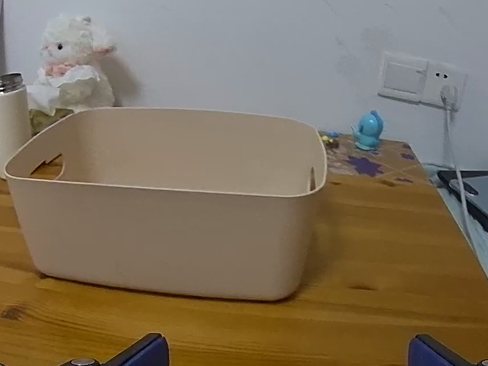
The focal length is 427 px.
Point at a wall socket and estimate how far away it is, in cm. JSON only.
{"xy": [423, 78], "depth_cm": 74.8}
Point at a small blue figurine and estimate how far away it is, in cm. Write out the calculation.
Pixel: (369, 132)
Edges: (361, 150), (374, 110)
Apparent size = sqrt((374 - 361)**2 + (150 - 110)**2) = 42 px
Real size ~ 7.5 cm
Distance = focal length * real size / apparent size = 427 * 7.5 / 42 = 76.2 cm
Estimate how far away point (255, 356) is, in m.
0.33
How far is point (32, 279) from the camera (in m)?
0.36
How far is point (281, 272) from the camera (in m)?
0.36
